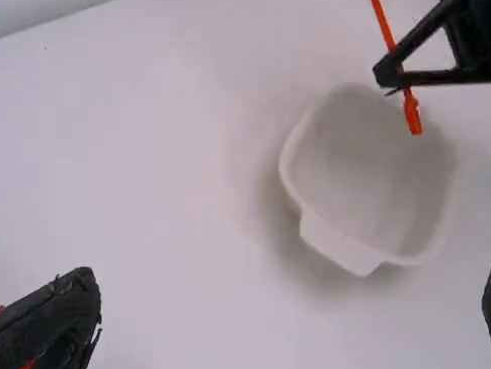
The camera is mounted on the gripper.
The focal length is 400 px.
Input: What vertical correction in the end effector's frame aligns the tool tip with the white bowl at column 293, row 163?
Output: Move the gripper 3.5 inches down.
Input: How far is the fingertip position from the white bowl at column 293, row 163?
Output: 9.3 inches in a straight line.
